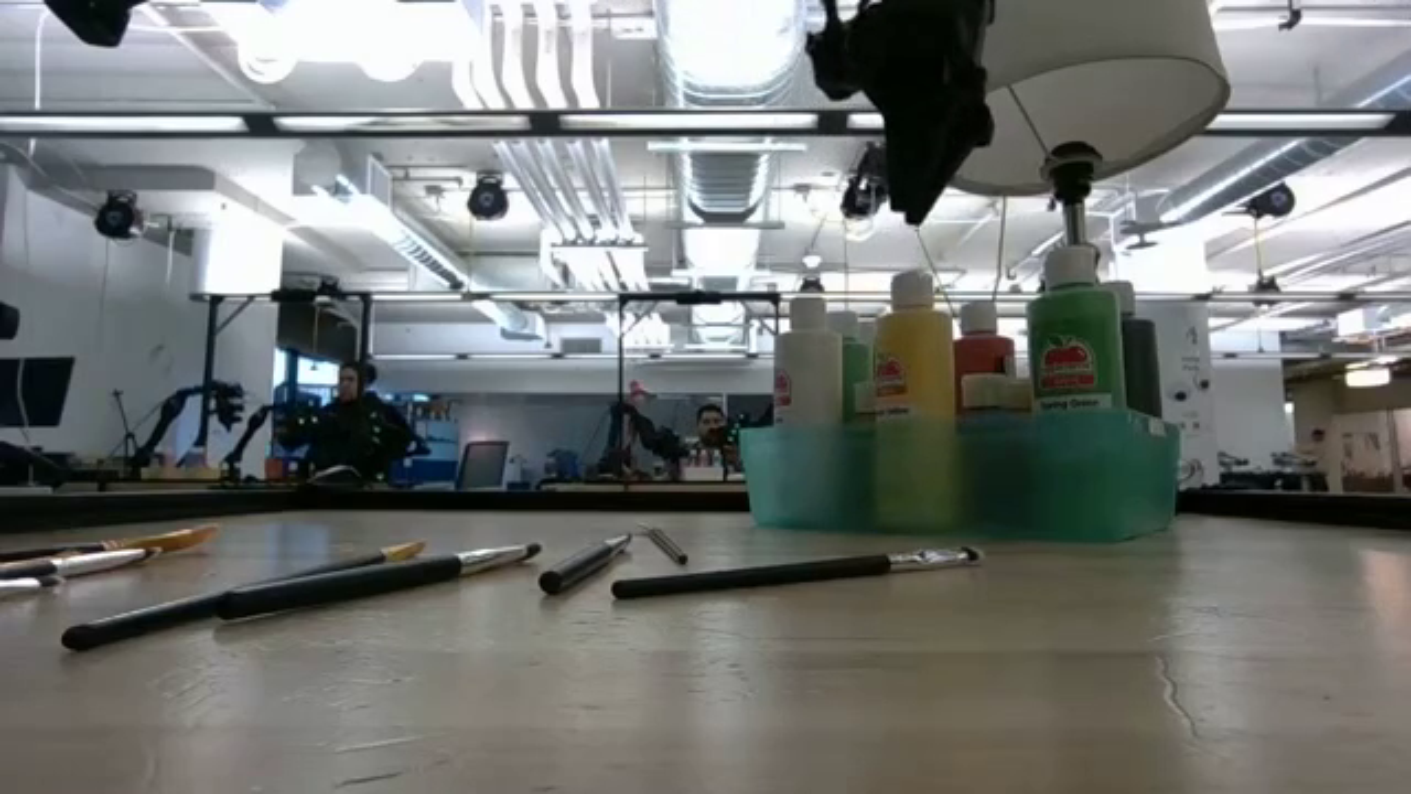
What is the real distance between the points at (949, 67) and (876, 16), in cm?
5.0
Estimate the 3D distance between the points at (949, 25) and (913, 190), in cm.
9.8
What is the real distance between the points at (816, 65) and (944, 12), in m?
0.118
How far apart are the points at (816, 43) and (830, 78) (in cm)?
3.2
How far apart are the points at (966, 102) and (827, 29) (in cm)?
12.3
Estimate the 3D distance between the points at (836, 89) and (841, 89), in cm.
0.3
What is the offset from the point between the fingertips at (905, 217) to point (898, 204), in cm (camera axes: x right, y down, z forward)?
-1.1, -0.3, -2.3
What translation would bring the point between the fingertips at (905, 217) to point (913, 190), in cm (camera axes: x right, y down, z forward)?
-0.3, -0.9, -3.0
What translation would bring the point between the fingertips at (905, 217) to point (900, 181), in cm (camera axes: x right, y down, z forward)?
-1.0, -1.5, -2.7
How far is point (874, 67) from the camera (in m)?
0.485
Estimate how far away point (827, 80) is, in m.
0.494
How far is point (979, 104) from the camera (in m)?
0.509
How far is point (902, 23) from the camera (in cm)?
38.9
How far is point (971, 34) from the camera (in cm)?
44.5
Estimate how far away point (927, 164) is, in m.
0.442
